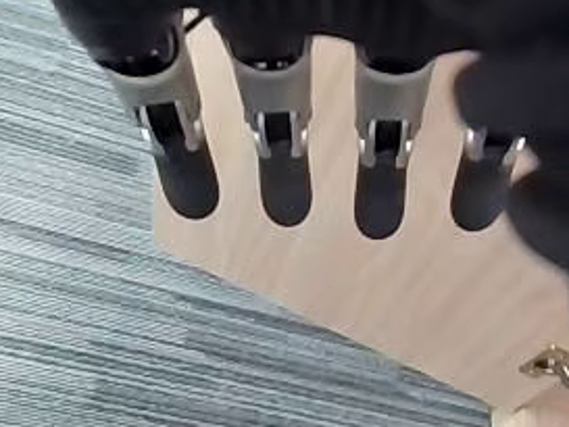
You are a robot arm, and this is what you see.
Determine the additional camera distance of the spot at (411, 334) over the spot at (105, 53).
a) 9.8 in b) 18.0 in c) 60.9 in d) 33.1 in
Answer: b) 18.0 in
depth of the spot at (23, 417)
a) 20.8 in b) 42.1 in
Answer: a) 20.8 in
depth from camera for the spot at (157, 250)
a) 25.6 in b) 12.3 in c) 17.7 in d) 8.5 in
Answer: a) 25.6 in
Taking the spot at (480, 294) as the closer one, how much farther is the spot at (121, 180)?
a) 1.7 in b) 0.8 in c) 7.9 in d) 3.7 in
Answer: c) 7.9 in
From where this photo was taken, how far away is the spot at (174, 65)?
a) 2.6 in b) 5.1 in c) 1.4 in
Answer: b) 5.1 in
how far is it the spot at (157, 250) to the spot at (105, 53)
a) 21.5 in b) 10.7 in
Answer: a) 21.5 in
